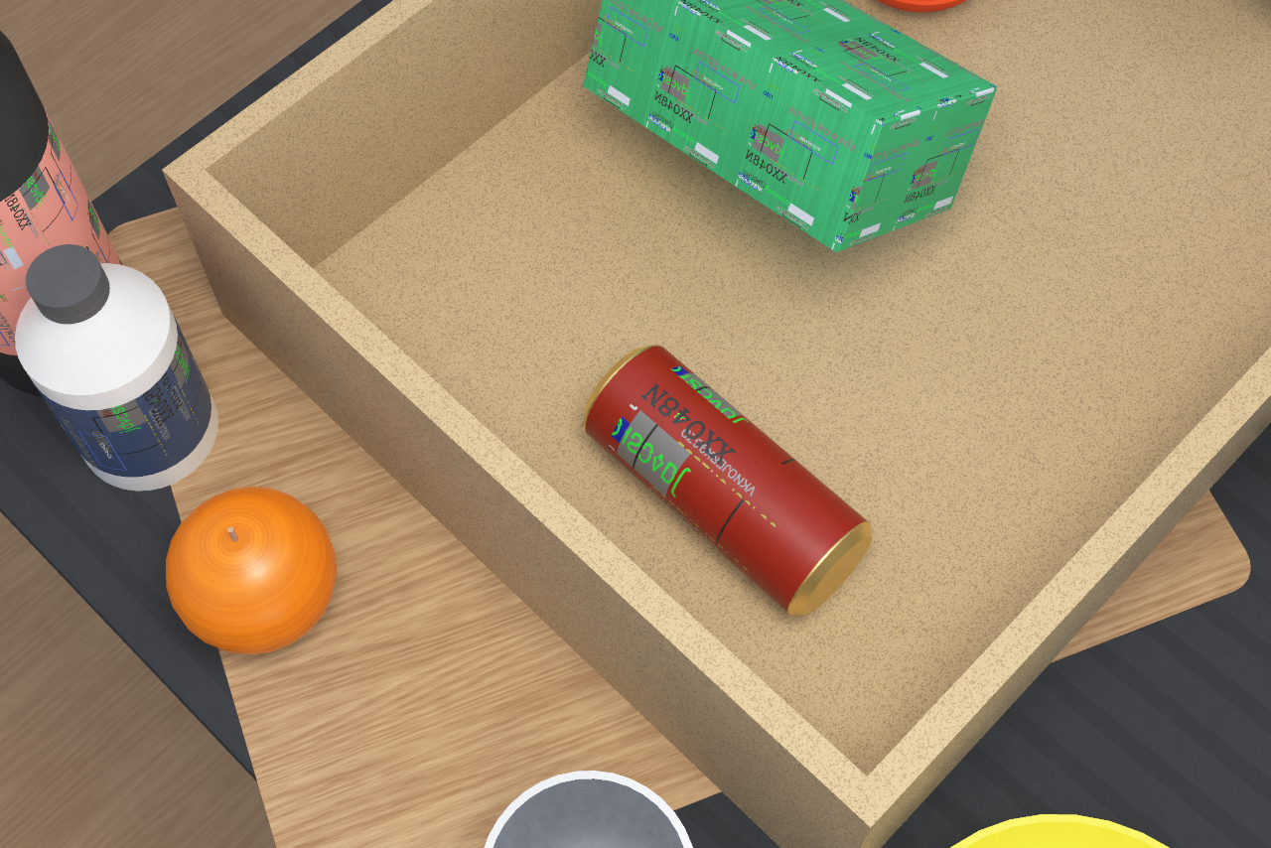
[request] Is distance camera to the box at pixel (x=797, y=106) smaller than 1 metre?
[reply] Yes
[request] Determine whether the can at pixel (x=727, y=479) is positioned farther from the camera than the point at (x=972, y=681).
[reply] Yes
[request] Distance of the point at (x=538, y=466) from the lens?
[reply] 0.781 metres
